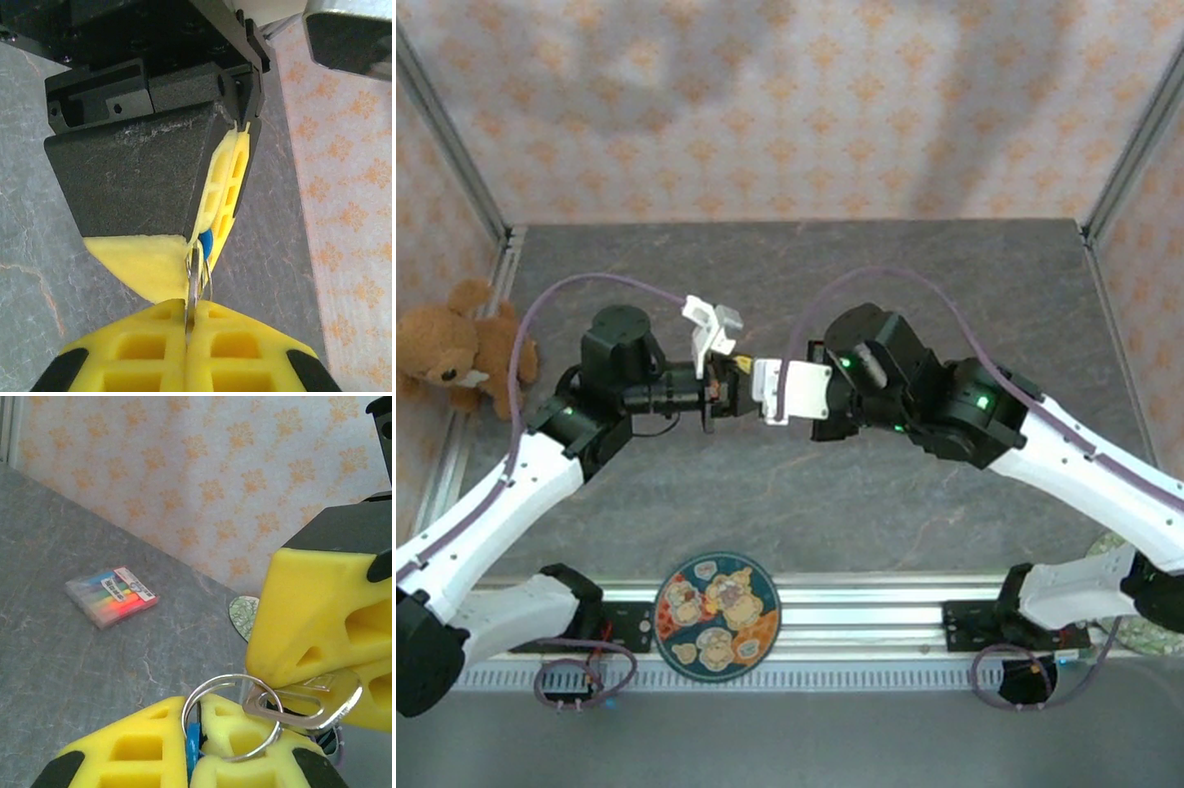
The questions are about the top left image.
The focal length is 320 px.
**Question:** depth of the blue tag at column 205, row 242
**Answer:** About 10.5 cm

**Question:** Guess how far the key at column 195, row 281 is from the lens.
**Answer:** About 8.8 cm

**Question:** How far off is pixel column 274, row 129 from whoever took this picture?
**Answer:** About 70.6 cm

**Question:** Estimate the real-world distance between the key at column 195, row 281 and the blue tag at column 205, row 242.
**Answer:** About 2.0 cm

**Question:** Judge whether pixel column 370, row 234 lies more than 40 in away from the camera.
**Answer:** No

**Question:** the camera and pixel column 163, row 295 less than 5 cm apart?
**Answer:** No

